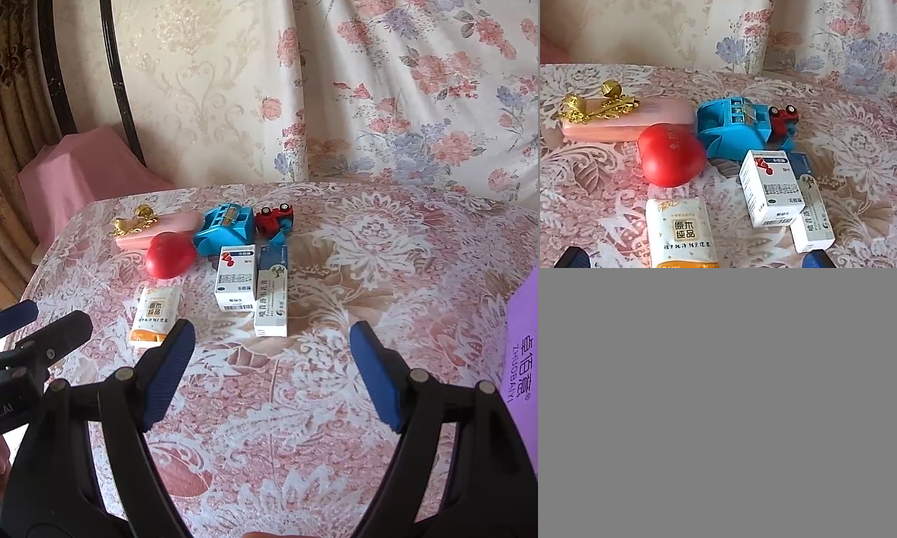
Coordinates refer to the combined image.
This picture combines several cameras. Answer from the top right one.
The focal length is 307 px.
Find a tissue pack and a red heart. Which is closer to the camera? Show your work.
Tissue pack: pixel (683, 241), depth ~ 23.8 cm
Red heart: pixel (671, 154), depth ~ 27.1 cm
Compare the depths: 23.8 < 27.1
Closer: tissue pack
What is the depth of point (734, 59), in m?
0.59
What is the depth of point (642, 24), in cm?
69.0
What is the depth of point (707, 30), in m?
0.63
